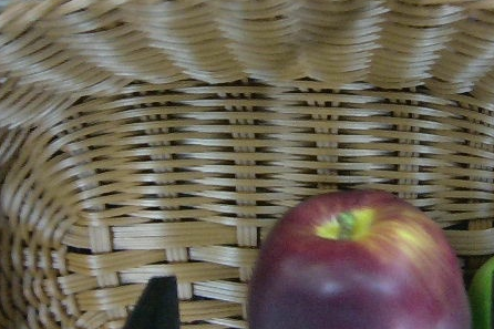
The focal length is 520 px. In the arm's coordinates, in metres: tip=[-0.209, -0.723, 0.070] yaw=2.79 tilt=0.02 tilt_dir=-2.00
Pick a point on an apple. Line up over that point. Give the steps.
Apple: at (356, 283)
Where the gripper would land: (330, 281)
Error right in the image: about 0.008 m
Error up in the image: about 0.000 m
Image right, in the arm's axes = (cos(yaw), sin(yaw)) = (cos(2.79), sin(2.79)) = (-0.939, 0.344)
Image up, in the arm's axes = (-sin(yaw), cos(yaw)) = (-0.344, -0.939)
Move = error right * image right + error up * image up = 0.008 * (-0.939, 0.344) + 0.000 * (-0.344, -0.939) = (-0.008, 0.003) m
New position = tip + move = (-0.209, -0.723) + (-0.008, 0.003) = (-0.217, -0.720) m
Distance to move = sqrt((-0.008)^2 + 0.003^2) = 0.009 m
Lined up already (within 0.02 m)? 0.009 < 0.02, so yes
